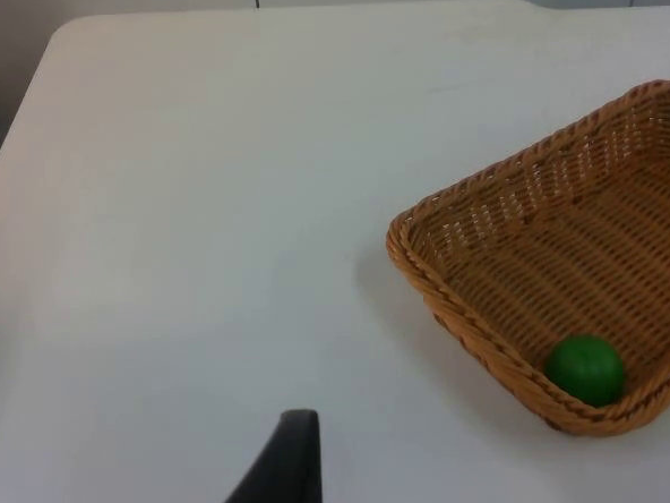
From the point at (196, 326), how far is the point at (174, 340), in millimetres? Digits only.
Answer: 17
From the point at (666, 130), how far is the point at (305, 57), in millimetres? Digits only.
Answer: 344
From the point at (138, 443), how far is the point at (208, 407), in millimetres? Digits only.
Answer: 47
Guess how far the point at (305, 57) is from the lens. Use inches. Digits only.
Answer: 27.9
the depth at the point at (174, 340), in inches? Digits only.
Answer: 18.9
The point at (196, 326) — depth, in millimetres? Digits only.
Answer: 487
